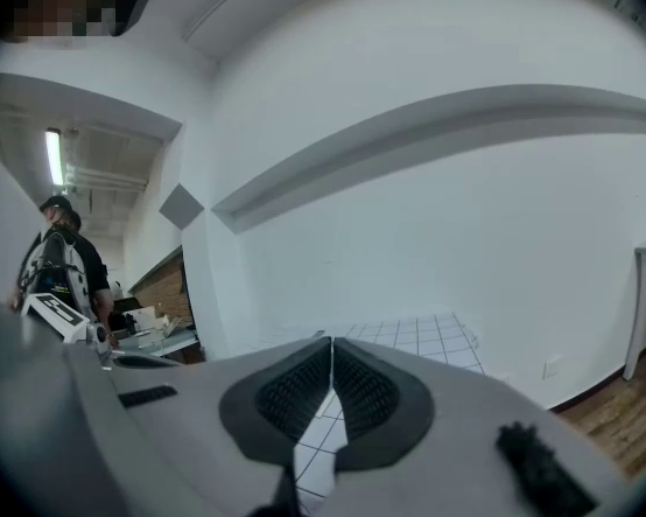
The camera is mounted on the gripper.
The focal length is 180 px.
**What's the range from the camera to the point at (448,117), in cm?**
45.9cm

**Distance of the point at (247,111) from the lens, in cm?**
74.6cm

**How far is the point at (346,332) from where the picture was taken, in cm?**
65.1cm

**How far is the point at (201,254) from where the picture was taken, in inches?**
35.9in

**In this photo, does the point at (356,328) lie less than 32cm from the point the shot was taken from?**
no

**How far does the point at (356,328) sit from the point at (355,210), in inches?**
18.5in

